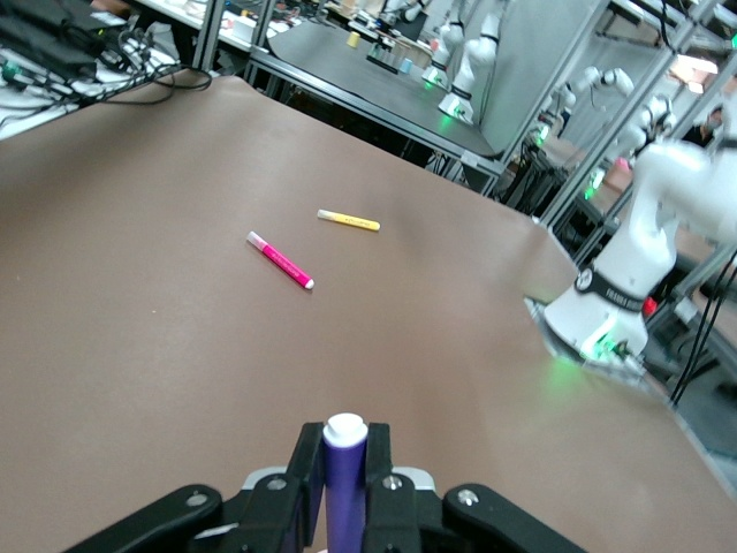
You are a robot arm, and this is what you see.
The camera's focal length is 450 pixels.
Given the spot at [189, 192] and the purple pen seen at [343, 483], return the one farther from the camera. Tell me briefly.
The spot at [189, 192].

What's the length of the vector from the spot at [386, 400] to the purple pen seen at [343, 483] in cm? Tell me briefly.
Roughly 40.9 centimeters in a straight line.

Tell me: the spot at [183, 136] or the spot at [136, 380], which is nearer the camera? Answer in a sentence.
The spot at [136, 380] is nearer.

